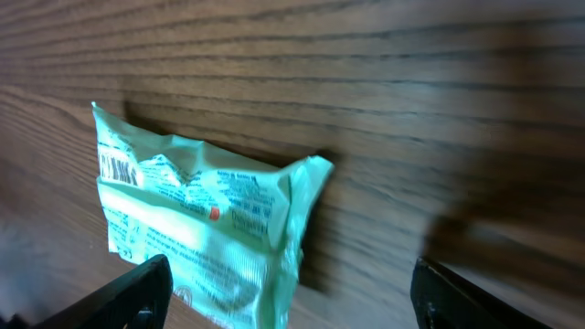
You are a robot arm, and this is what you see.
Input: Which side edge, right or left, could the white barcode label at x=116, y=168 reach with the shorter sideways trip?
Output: Left
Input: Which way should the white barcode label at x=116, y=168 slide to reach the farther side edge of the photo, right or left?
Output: Right
